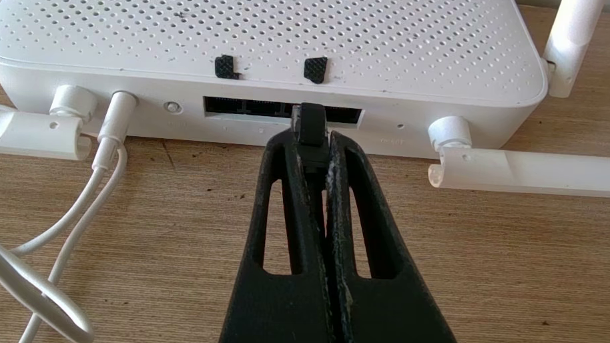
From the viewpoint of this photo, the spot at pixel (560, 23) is 0.180 m away.
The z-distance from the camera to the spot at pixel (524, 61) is 0.171 m.
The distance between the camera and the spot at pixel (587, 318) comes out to 0.156 m.
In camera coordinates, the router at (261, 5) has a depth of 0.170 m.
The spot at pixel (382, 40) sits 0.167 m from the camera.
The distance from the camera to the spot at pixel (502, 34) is 0.177 m.
